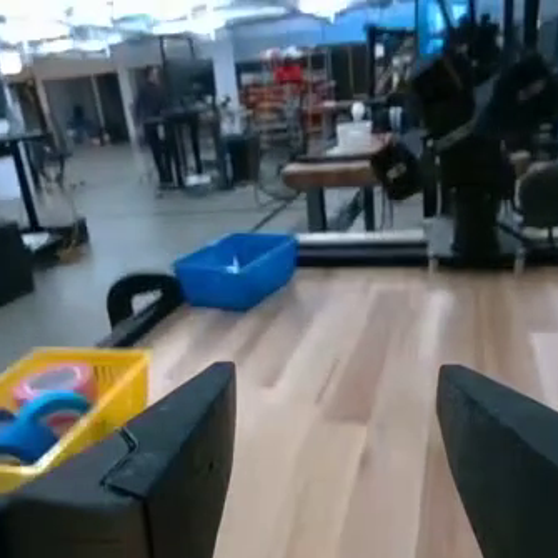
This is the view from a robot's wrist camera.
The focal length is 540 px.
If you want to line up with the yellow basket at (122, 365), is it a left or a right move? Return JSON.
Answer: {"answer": "left"}
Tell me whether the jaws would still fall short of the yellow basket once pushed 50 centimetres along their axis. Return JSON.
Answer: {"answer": false}
